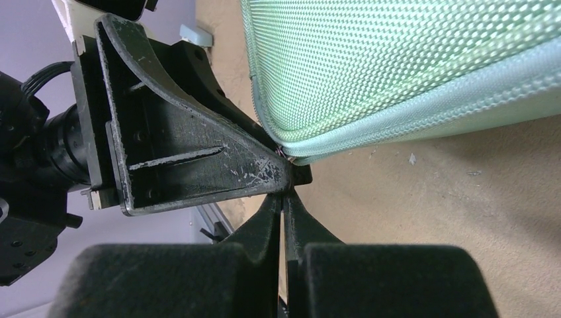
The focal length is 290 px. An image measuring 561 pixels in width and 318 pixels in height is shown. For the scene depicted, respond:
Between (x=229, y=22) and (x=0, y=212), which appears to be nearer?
(x=0, y=212)

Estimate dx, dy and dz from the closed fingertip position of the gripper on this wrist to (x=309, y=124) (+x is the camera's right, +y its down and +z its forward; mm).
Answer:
(11, -31, -33)

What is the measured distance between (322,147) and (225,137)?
44 millimetres

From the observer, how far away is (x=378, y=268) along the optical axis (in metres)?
0.033

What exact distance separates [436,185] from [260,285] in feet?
0.477

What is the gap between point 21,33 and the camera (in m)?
0.428

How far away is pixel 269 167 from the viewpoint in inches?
4.82

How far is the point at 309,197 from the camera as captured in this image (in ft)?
0.898

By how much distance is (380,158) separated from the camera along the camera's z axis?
0.197 metres

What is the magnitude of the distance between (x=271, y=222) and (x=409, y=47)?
0.068 meters

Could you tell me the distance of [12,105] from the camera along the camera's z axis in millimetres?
164

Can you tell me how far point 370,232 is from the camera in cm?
21.3

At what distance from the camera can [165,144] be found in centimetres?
14.4

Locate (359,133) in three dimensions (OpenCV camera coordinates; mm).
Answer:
(25, -10, 99)

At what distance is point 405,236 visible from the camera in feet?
0.614

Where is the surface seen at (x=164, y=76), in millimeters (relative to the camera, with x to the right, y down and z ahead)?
(-60, -43, 142)

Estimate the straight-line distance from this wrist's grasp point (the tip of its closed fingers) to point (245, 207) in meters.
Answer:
0.278

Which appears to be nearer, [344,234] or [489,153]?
[489,153]

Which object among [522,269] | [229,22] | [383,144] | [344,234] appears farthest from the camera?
[229,22]

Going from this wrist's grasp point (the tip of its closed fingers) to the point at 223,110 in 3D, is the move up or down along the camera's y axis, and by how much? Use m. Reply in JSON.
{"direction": "up", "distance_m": 0.046}

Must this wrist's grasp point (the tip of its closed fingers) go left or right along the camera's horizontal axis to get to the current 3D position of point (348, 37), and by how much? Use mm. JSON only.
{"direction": "right", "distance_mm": 23}

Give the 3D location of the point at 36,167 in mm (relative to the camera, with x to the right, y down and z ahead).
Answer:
(-165, 3, 187)

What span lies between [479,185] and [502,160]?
17 millimetres

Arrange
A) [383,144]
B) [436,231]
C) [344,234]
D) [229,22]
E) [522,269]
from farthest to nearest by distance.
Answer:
[229,22] > [344,234] > [383,144] > [436,231] > [522,269]

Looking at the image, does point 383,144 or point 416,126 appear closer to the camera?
point 416,126

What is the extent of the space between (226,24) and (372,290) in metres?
0.425
